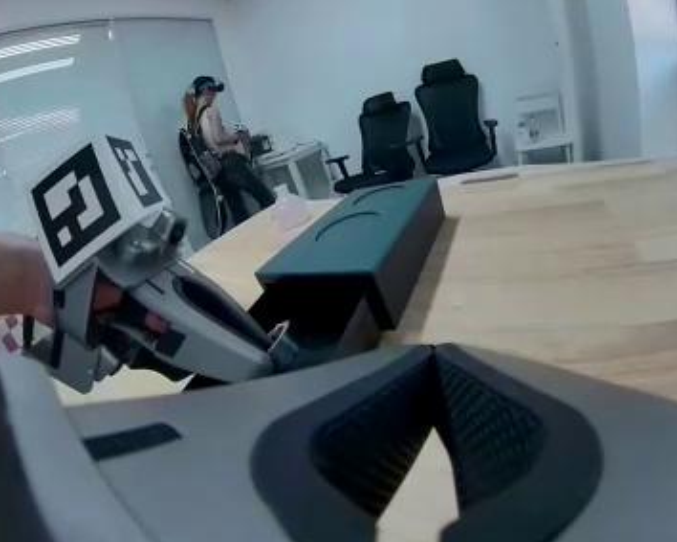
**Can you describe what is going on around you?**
A hand-held gripper with black-and-white markers is reaching into or holding the open drawer of a dark green box on a light wooden table. Another gripper's jaws fill the foreground. In the background, a person in a cap or headset stands near a white table, and there are empty black office chairs by the wall.

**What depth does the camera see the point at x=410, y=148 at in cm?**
227 centimetres.

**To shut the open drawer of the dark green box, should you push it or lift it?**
Push

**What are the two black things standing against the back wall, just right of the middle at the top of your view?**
They are black office chairs with headrests.

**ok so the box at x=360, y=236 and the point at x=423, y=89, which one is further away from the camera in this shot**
The point at x=423, y=89.

